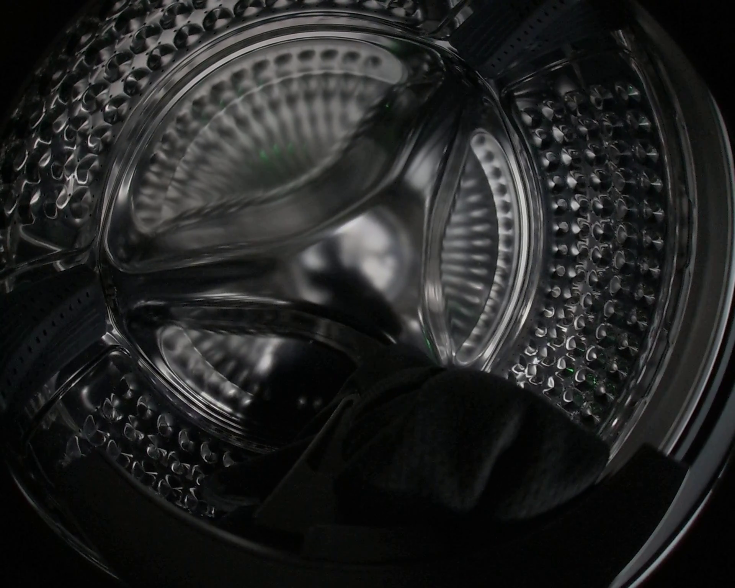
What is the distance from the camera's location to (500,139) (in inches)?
6.60

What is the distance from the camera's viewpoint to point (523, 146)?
0.165 m

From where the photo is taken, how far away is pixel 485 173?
0.183 metres

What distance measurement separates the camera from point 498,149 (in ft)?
0.572

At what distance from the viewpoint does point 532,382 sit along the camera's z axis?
203 millimetres

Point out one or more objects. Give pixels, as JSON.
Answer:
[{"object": "dark garment", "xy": [459, 444]}]

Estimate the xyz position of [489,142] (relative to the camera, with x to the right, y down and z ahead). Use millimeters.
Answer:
(140, -171, 169)

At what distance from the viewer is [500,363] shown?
0.236 meters

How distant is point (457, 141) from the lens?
15.1 centimetres

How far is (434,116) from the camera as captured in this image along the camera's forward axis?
0.135 meters
